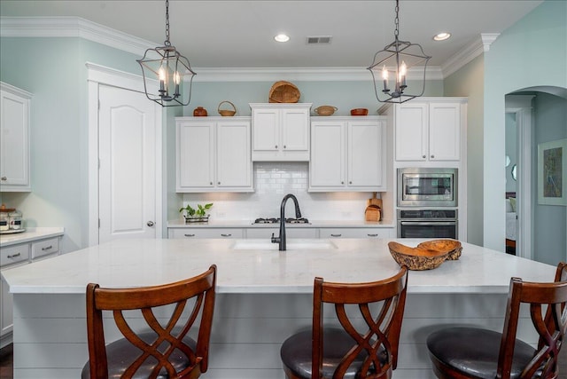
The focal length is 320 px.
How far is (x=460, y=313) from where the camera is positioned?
161cm

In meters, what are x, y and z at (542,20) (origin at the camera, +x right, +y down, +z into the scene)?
(2.64, -1.71, 3.26)

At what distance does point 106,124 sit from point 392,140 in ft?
10.4

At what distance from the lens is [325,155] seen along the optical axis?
404cm

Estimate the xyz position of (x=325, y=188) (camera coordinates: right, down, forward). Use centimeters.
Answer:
(54, -1, 407)

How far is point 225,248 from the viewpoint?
6.83 ft

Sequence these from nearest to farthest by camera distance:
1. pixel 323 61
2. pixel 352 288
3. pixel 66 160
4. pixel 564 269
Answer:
1. pixel 352 288
2. pixel 564 269
3. pixel 66 160
4. pixel 323 61

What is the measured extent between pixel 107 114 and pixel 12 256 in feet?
5.13

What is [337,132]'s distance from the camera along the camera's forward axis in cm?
402

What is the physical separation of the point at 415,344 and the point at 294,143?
2.77 m

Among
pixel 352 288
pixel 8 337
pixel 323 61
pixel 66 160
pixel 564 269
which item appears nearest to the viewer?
pixel 352 288

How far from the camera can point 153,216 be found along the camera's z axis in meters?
3.68

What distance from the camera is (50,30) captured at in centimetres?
307

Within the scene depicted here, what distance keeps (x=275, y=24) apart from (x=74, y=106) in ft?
6.90

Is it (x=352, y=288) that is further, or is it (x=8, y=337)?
(x=8, y=337)

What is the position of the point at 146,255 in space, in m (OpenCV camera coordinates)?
(-0.81, 0.39, 1.90)

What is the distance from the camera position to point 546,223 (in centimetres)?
397

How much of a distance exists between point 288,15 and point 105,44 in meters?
1.90

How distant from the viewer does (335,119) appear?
4016mm

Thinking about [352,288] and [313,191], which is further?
[313,191]

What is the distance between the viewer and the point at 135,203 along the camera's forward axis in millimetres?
3555

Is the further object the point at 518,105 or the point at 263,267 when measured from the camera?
the point at 518,105

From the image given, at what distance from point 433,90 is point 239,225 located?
3.13 metres
